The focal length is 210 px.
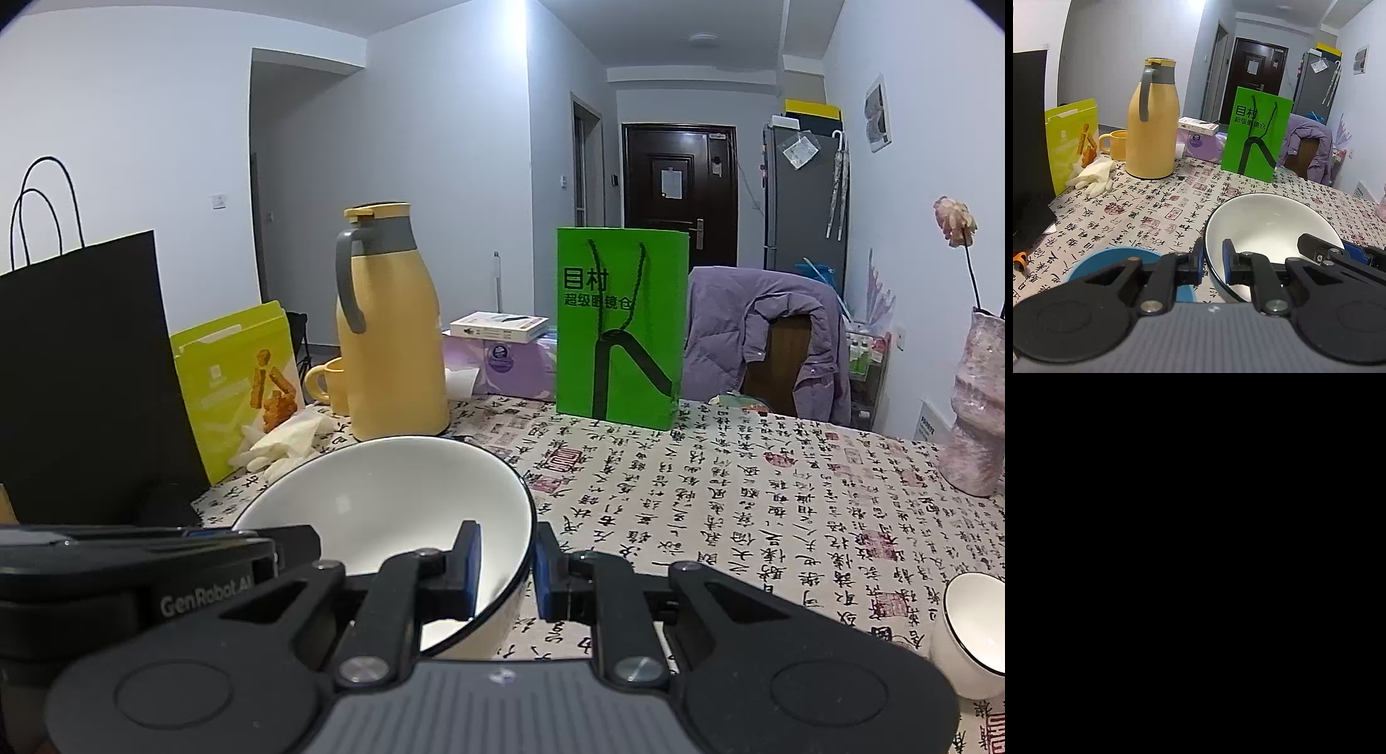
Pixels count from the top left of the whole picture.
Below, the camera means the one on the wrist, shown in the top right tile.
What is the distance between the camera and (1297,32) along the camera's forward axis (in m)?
3.533

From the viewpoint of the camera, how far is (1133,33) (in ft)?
8.348

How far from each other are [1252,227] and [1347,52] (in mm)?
3304

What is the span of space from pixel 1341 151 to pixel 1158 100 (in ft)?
6.934

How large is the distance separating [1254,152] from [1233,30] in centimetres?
462.1

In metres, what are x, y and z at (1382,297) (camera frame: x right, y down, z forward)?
(0.062, 0.038, 0.046)

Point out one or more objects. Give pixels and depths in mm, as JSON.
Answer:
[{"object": "calligraphy-print tablecloth", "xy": [1147, 218], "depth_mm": 438}, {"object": "shared large white ceramic bowl", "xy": [1270, 226], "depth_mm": 196}]

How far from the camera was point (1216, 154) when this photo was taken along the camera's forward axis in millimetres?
735

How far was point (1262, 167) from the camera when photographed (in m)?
0.673

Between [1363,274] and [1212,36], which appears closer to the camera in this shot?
[1363,274]

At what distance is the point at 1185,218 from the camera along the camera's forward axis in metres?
0.461

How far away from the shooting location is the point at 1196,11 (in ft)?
7.205

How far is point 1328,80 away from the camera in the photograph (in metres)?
2.452

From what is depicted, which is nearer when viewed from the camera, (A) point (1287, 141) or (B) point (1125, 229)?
(B) point (1125, 229)

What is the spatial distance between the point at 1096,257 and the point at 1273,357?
259mm

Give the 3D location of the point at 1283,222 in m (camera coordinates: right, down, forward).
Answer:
(0.081, 0.035, 0.193)

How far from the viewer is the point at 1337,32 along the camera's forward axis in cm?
241.7

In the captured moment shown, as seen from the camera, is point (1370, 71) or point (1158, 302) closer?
point (1158, 302)
